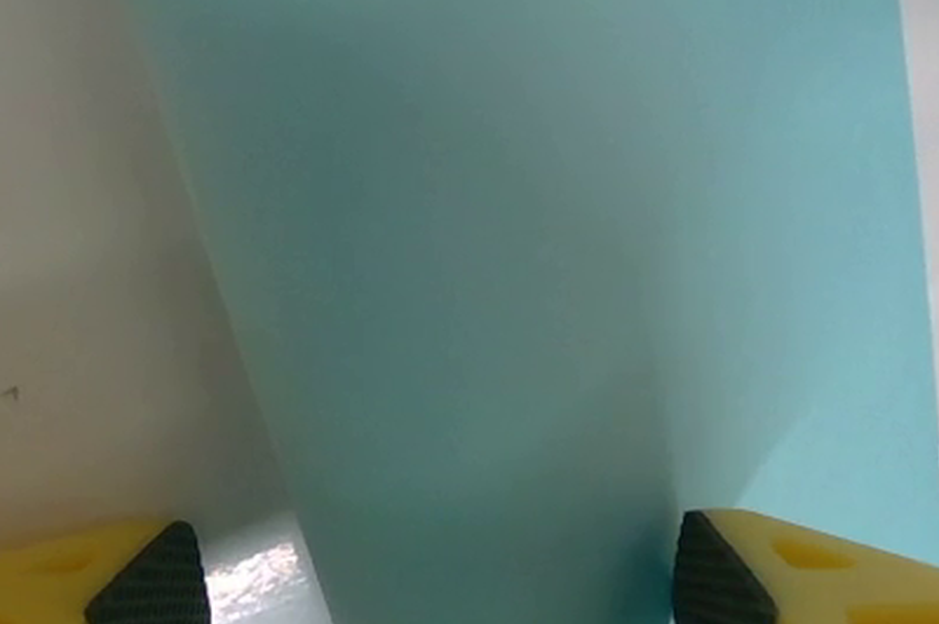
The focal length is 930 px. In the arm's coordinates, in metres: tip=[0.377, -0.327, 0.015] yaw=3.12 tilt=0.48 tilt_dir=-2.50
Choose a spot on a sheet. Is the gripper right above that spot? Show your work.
Sheet: pixel (517, 111)
Going straight down, the gripper lands at: (418, 529)
Gap right in the image ≈ 0.010 m
Gap up in the image ≈ 0.044 m
Image right, in the arm's axes = (cos(yaw), sin(yaw)) = (cos(3.12), sin(3.12)) = (-1.000, 0.022)
Image up, in the arm's axes = (-sin(yaw), cos(yaw)) = (-0.022, -1.000)
Move = gap right × image right + gap up × image up = 0.010 × (-1.000, 0.022) + 0.044 × (-0.022, -1.000) = (-0.011, -0.044) m
Target = tip + move = (0.377, -0.327) + (-0.011, -0.044) = (0.366, -0.371) m
Distance to move = √((-0.011)² + (-0.044)²) = 0.045 m
Lined up (within 0.02 m)? 0.045 ≥ 0.02, so no
